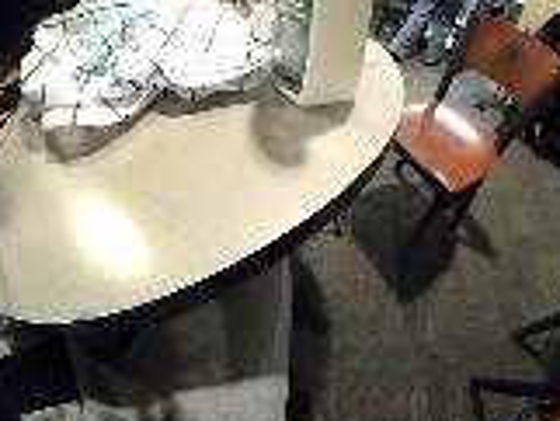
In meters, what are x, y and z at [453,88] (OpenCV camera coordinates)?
(1.337, -1.010, 1.664)

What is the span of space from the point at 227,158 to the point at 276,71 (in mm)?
113

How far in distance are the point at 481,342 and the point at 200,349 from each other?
92.5cm

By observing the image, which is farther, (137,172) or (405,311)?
(405,311)

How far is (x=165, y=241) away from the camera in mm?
169

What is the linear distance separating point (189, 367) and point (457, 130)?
2.860 ft

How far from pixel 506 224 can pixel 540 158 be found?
0.87 m

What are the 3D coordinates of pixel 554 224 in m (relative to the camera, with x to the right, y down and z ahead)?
(1.424, 0.089, 0.884)

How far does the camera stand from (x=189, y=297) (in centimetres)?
16.1

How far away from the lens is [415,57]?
2.00m

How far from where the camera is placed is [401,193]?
1.09 m

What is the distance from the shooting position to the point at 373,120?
9.47 inches

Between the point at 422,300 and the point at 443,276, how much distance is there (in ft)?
0.46

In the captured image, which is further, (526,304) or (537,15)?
(537,15)

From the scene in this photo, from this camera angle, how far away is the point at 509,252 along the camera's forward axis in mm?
844

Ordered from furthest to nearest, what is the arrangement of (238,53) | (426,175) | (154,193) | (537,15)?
(537,15) → (426,175) → (238,53) → (154,193)

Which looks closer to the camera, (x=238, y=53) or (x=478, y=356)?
(x=238, y=53)

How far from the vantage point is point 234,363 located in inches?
9.68

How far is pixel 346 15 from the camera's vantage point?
0.18 meters

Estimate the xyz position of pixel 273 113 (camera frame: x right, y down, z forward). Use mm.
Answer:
(-10, -93, 248)

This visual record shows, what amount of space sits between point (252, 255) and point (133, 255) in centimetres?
7.8

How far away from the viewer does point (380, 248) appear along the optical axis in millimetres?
933

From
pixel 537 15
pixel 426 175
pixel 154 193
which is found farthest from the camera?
pixel 537 15
